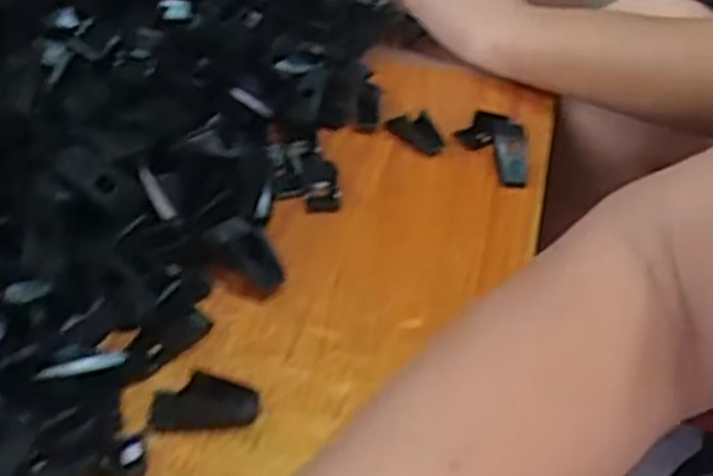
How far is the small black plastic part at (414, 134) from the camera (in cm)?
51.9
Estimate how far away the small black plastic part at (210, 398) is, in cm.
33.9
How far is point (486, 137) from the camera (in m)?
0.504
